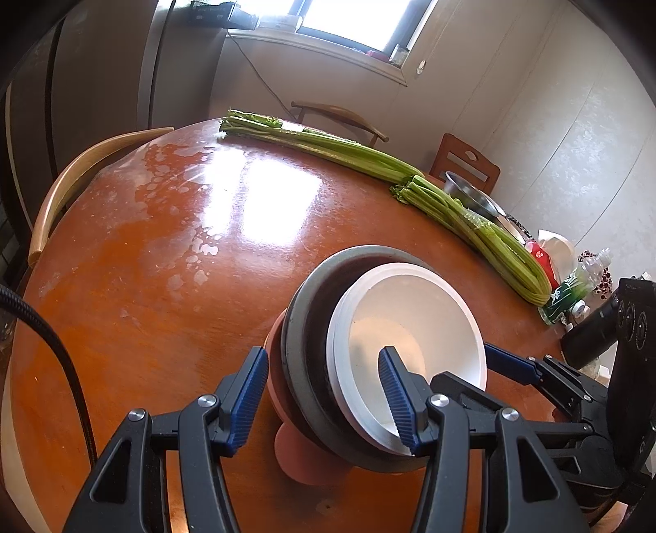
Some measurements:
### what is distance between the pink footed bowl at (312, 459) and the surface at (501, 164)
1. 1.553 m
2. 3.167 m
1

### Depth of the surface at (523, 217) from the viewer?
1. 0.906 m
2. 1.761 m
1

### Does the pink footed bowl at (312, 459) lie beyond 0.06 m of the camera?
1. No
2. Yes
2

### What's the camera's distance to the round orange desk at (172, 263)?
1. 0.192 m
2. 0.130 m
1

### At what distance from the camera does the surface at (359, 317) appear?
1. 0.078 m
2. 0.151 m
2

